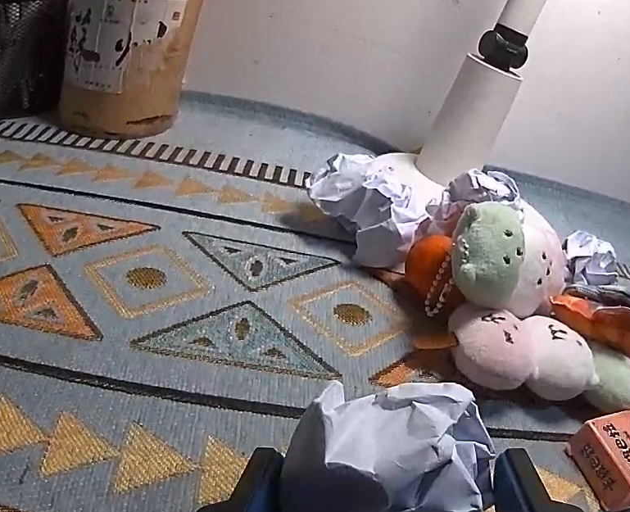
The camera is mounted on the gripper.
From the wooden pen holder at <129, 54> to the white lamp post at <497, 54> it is 25.3 centimetres.
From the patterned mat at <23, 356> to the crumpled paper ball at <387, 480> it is 15.1 centimetres.
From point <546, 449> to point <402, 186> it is 16.7 centimetres.
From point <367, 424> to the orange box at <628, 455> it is 15.3 centimetres.
